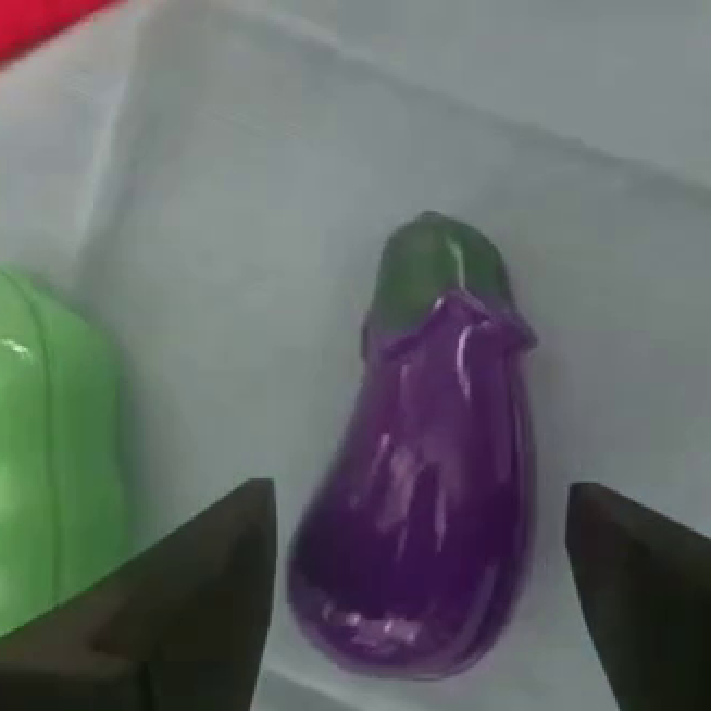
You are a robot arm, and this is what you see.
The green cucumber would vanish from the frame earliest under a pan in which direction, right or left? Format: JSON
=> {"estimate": "right"}
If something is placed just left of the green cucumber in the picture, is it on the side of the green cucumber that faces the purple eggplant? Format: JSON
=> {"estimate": "no"}
